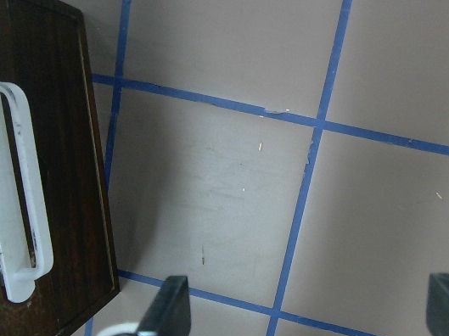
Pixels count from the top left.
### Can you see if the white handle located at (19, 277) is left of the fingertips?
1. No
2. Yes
2.

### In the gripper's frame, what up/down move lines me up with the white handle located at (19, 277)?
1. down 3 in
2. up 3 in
1.

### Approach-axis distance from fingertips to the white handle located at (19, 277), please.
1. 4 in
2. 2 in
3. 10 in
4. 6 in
4.

